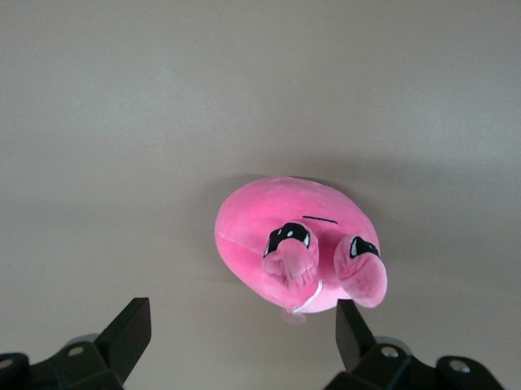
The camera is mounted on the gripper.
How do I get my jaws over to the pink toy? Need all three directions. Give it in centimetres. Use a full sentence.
From the current fingertip position, the pink toy is reached by moving 3.6 cm to the right, 2.2 cm up and 9.6 cm forward.
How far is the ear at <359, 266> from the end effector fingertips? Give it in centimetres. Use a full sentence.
Distance from the claw tips to the ear at <359, 266> is estimated at 12.7 cm.
